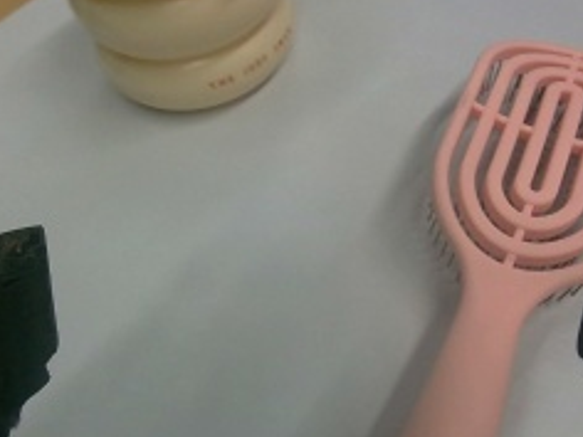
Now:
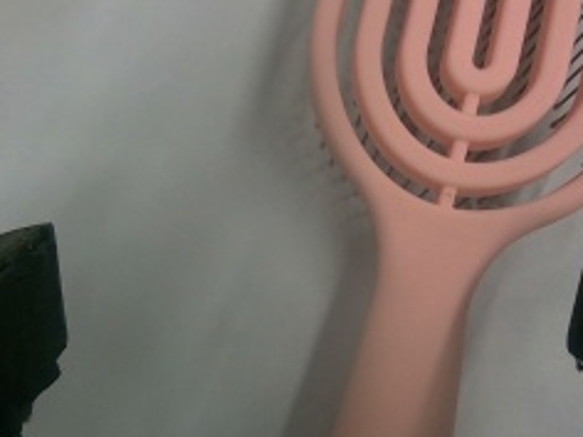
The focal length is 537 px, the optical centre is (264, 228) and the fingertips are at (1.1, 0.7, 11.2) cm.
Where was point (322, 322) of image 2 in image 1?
[413, 350]
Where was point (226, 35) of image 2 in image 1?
[372, 167]
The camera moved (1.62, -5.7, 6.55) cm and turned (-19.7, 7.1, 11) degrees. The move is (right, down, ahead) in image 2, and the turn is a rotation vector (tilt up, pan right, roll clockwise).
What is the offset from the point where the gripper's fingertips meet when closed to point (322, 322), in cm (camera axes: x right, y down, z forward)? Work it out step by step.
Same point in image 1: (413, 350)
Lens distortion: small
Without the rotation = (413, 350) rotated by (19.7, -7.1, -11) degrees = (344, 140)
Disparity in y = 140 - 322 = -182 px
Pixels from centre = 140 - 228 = -88 px
Depth = (focal length · move down - pixels from centre · move ahead) / disparity = (537 · (-5.7) - (-88) · 6.55) / (-182) = (-3060.9 - (-576.4)) / (-182) = -2484.5 / (-182) = 13.7 cm
Right of the camera = (x - centre x) · depth / focal length = (322 - 264) · 13.7 / 537 = 1.5 cm
Down from the camera = (y - centre y) · depth / focal length = (322 - 228) · 13.7 / 537 = 2.4 cm
From the fingertips = (right, down, depth) - fingertips = (1.5, 2.4, 13.7) - (1.1, 0.7, 11.2) = (0.4, 1.7, 2.5) cm
Between the fingers? no
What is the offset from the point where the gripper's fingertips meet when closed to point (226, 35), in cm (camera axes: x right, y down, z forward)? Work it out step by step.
Same point in image 1: (372, 167)
Lens distortion: small
Without the rotation = (372, 167) rotated by (19.7, -7.1, -11) degrees = (278, -48)
Disparity in y = -48 - 35 = -83 px
Pixels from centre = -48 - 228 = -276 px
Depth = (focal length · move down - pixels from centre · move ahead) / disparity = (537 · (-5.7) - (-276) · 6.55) / (-83) = (-3060.9 - (-1807.8)) / (-83) = -1253.1 / (-83) = 15.1 cm
Right of the camera = (x - centre x) · depth / focal length = (226 - 264) · 15.1 / 537 = -1.1 cm
Down from the camera = (y - centre y) · depth / focal length = (35 - 228) · 15.1 / 537 = -5.4 cm
From the fingertips = (right, down, depth) - fingertips = (-1.1, -5.4, 15.1) - (1.1, 0.7, 11.2) = (-2.2, -6.1, 3.9) cm
Between the fingers? no
